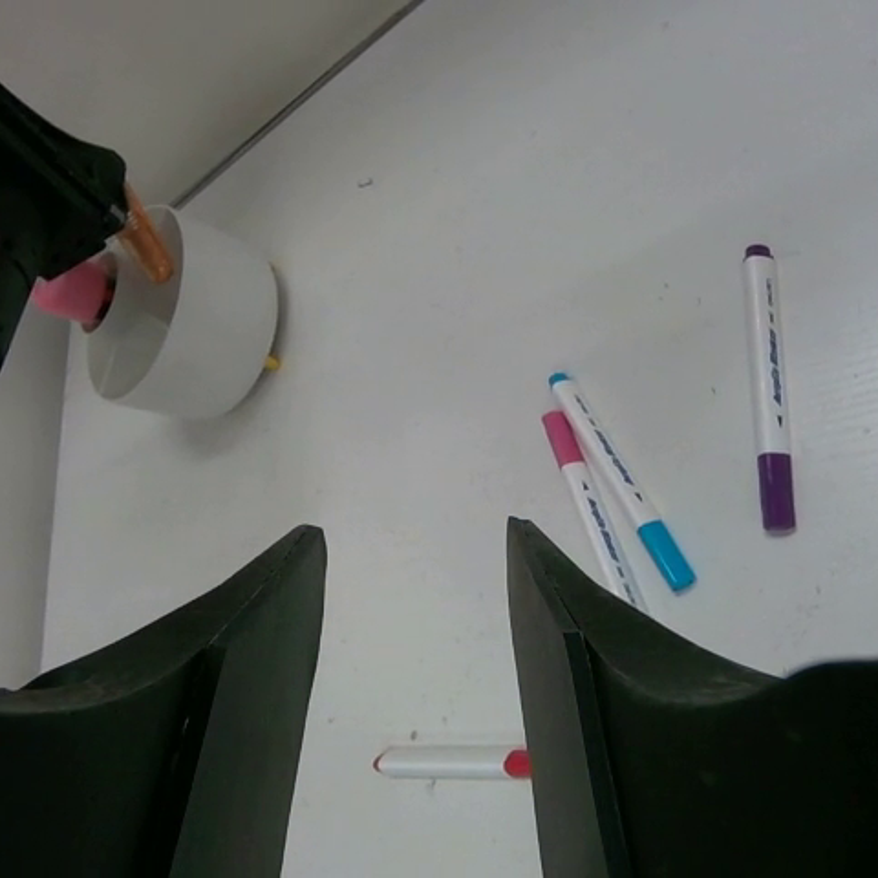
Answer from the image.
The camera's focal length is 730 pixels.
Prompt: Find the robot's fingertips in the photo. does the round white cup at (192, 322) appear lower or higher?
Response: Higher.

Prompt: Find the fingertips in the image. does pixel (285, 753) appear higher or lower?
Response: Lower.

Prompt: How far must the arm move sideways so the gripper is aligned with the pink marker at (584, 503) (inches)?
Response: 2.9 in right.

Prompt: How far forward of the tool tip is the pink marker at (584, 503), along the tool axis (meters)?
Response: 0.119 m.

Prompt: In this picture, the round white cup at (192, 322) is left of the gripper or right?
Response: Left.

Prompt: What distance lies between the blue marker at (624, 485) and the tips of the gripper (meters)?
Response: 0.208 m.

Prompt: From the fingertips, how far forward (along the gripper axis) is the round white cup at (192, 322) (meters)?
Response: 0.295 m.

